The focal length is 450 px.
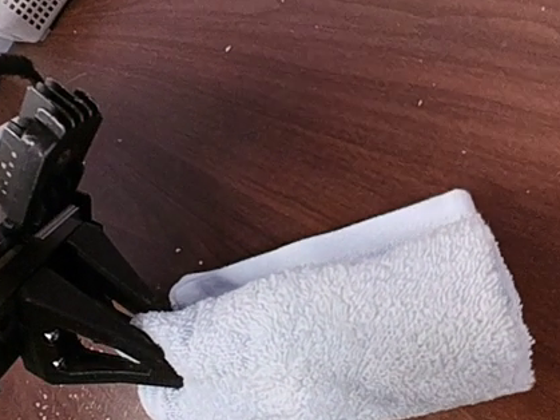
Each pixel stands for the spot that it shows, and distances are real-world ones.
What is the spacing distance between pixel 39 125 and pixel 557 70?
0.227 m

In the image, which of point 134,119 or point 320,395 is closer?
point 320,395

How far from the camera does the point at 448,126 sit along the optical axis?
0.681 feet

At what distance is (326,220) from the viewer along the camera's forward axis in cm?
22.4

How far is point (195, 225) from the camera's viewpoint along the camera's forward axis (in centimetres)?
26.8

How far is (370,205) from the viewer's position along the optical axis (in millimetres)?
214

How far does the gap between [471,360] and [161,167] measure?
23.9 centimetres

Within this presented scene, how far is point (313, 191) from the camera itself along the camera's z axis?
0.767ft

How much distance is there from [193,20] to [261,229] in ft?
0.713

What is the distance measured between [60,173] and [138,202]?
0.143 metres

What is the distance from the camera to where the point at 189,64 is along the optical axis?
0.335 m

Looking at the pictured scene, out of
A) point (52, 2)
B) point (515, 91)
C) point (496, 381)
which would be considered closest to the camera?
point (496, 381)

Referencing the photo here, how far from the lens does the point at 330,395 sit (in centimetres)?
14.5

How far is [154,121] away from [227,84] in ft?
0.225

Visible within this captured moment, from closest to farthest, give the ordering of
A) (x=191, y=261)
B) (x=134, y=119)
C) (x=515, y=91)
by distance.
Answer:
1. (x=515, y=91)
2. (x=191, y=261)
3. (x=134, y=119)

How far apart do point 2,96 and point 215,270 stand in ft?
1.842

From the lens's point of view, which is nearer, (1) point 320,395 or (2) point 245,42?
(1) point 320,395

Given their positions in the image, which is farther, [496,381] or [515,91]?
[515,91]

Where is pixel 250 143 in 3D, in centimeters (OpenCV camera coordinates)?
(-1.8, -3.9, 26.9)

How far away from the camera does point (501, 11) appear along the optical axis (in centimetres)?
21.4

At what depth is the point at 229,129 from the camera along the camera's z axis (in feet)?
0.929

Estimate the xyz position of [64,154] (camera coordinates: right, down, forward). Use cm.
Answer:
(-8.0, -2.1, 15.5)

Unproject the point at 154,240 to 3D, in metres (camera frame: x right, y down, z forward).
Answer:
(-0.081, 0.019, 0.283)
